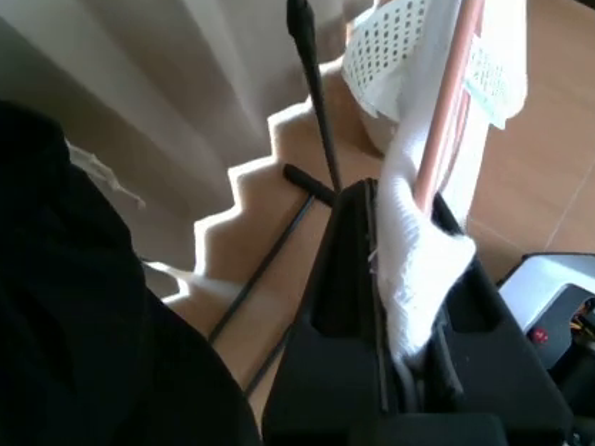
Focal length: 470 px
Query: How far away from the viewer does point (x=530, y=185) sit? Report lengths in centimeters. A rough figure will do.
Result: The depth is 124 centimeters.
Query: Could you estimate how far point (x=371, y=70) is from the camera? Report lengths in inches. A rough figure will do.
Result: The depth is 50 inches.
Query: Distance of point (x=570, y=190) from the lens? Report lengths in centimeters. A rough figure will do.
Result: Maybe 121 centimeters.
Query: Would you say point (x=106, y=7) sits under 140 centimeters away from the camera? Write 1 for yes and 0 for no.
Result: 1
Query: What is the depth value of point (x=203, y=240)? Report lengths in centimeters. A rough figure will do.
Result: 138 centimeters.
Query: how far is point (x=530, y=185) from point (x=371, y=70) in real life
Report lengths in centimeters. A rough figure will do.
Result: approx 56 centimeters
